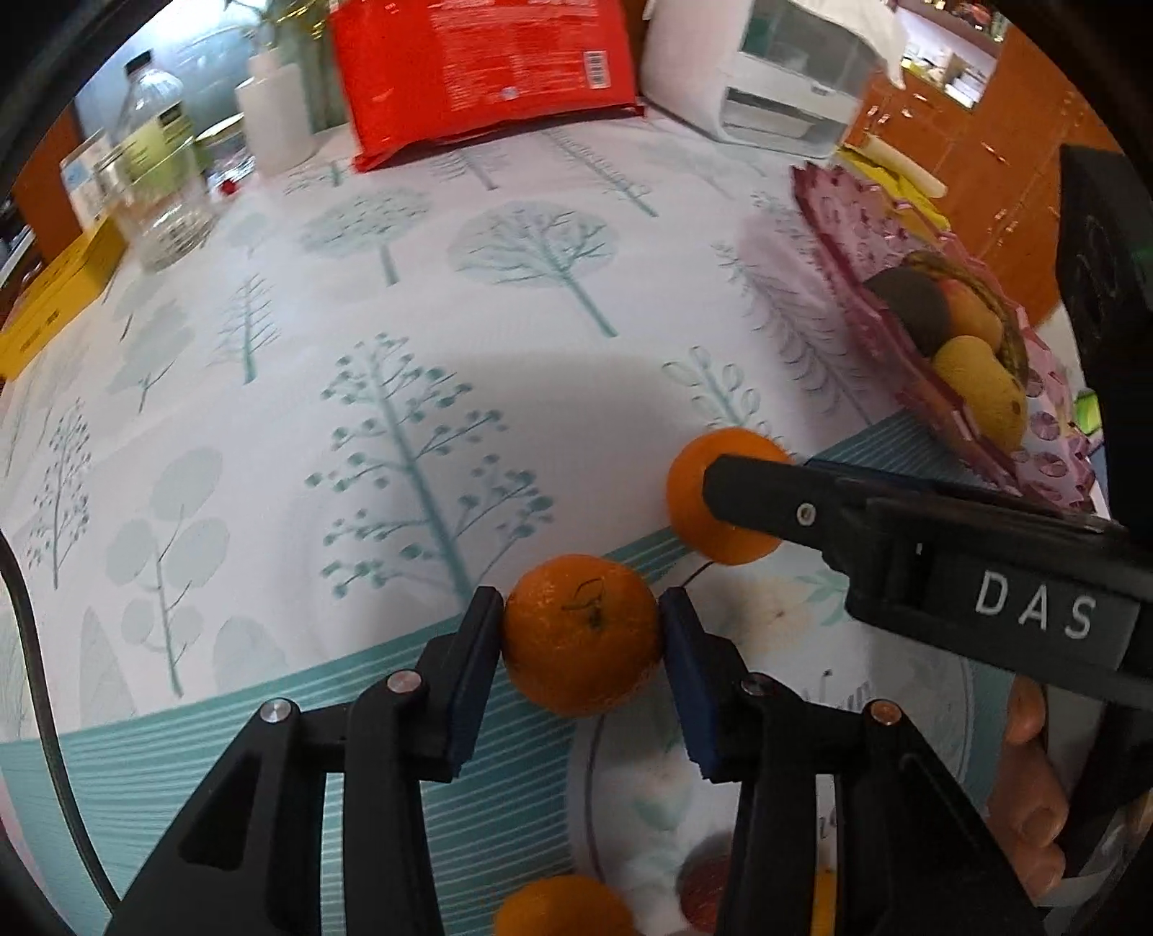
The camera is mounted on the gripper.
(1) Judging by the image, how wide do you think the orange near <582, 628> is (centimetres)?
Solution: 3.9
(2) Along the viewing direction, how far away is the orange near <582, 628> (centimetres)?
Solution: 10.0
